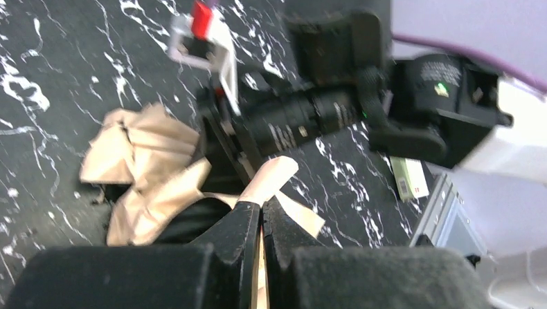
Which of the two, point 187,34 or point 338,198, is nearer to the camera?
point 187,34

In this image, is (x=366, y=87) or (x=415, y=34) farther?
(x=415, y=34)

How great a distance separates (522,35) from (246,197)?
582mm

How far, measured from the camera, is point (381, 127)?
0.221 m

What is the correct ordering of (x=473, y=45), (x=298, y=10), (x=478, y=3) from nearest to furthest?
1. (x=298, y=10)
2. (x=478, y=3)
3. (x=473, y=45)

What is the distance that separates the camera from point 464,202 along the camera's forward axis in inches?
28.84

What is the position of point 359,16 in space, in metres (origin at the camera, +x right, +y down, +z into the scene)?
(0.052, -0.083, 0.181)

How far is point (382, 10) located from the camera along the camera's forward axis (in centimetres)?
18.6

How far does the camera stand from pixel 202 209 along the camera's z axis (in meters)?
0.258

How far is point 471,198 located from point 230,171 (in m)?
0.682

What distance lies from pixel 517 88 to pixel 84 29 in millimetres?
408

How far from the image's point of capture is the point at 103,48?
331 millimetres

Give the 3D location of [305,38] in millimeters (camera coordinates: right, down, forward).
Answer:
(21, -77, 198)

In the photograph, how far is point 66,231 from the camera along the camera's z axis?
0.271 m

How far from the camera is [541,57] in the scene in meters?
0.486

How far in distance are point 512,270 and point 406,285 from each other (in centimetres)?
47.9

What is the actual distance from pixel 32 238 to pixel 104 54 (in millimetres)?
202

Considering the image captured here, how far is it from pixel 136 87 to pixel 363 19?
0.876 feet

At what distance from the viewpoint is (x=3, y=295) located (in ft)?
0.777

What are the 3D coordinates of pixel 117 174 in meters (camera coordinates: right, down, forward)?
(-0.144, 0.019, 0.271)

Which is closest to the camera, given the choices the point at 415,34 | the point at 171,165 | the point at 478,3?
the point at 171,165

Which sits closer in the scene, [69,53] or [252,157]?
[252,157]

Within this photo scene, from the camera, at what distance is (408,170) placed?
0.575 m
